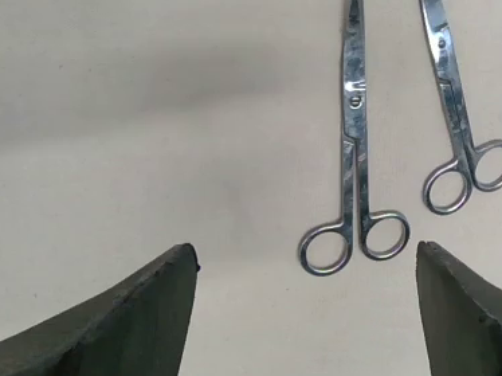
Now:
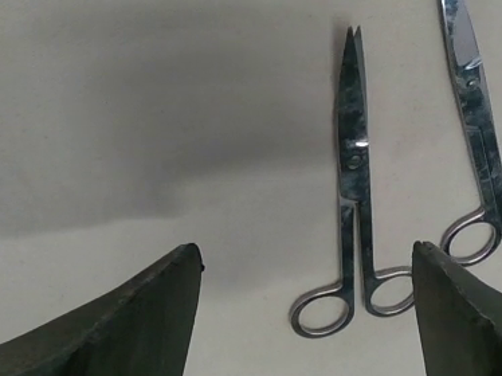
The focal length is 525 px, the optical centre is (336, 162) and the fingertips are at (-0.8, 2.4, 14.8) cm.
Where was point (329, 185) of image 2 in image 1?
[333, 122]
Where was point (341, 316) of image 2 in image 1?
[341, 255]
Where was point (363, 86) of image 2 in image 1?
[363, 37]
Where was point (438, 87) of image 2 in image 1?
[417, 45]
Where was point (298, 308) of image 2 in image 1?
[305, 243]
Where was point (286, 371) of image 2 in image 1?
[293, 310]
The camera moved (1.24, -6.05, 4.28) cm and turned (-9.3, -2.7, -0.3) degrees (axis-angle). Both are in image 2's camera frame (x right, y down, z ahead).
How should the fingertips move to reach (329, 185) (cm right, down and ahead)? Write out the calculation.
Match in image 1: (333, 122)
Lens distortion: small
With the camera's turn undone = (333, 122) rotated by (9.3, 2.7, 0.3) degrees = (358, 34)
Shift in y = 34 - 185 = -151 px
Pixels from centre = 34 - 162 = -128 px
Depth = (focal length * move down - pixels from centre * move ahead) / shift = (525 * (-6.05) - (-128) * 4.28) / (-151) = (-3176.25 - (-547.84)) / (-151) = -2628.41 / (-151) = 17.4 cm
Right of the camera = (x - centre x) * depth / focal length = (329 - 336) * 17.4 / 525 = -0.2 cm
Down from the camera = (y - centre y) * depth / focal length = (185 - 162) * 17.4 / 525 = 0.8 cm
From the fingertips = (right, down, depth) - fingertips = (-0.2, 0.8, 17.4) - (-0.8, 2.4, 14.8) = (0.6, -1.6, 2.6) cm
Between the fingers? no
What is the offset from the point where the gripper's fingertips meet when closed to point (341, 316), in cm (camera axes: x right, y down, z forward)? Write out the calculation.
Match in image 1: (341, 255)
Lens distortion: small
With the camera's turn undone = (341, 255) rotated by (9.3, 2.7, 0.3) degrees = (365, 169)
Shift in y = 169 - 316 = -147 px
Pixels from centre = 169 - 162 = 7 px
Depth = (focal length * move down - pixels from centre * move ahead) / shift = (525 * (-6.05) - 7 * 4.28) / (-147) = (-3176.25 - 29.96) / (-147) = -3206.21 / (-147) = 21.8 cm
Right of the camera = (x - centre x) * depth / focal length = (341 - 336) * 21.8 / 525 = 0.2 cm
Down from the camera = (y - centre y) * depth / focal length = (316 - 162) * 21.8 / 525 = 6.4 cm
From the fingertips = (right, down, depth) - fingertips = (0.2, 6.4, 21.8) - (-0.8, 2.4, 14.8) = (1.0, 4.0, 7.0) cm
Between the fingers? no
